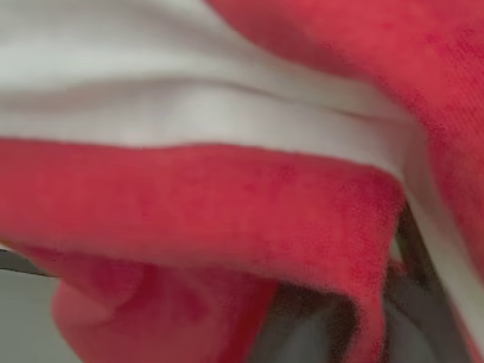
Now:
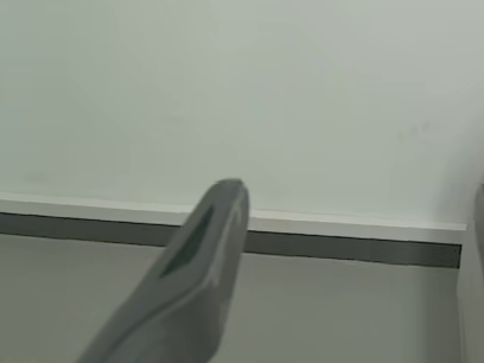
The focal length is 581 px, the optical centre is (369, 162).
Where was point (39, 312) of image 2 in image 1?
[26, 350]
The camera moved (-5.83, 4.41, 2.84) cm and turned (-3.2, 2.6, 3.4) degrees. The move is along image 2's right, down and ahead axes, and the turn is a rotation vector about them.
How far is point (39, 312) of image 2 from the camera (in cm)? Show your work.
In image 1: (26, 350)
Lens distortion: too large to triangulate
Estimated depth ≈ 68.9 cm
